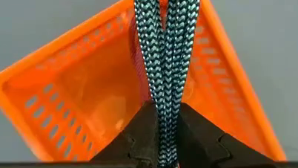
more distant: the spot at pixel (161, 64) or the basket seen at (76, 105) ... The basket seen at (76, 105).
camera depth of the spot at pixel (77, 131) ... 16.7 centimetres.
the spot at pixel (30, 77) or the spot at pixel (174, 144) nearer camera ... The spot at pixel (174, 144).
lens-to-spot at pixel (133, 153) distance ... 6.2 centimetres.
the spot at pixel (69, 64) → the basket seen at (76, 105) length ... 2.9 centimetres.
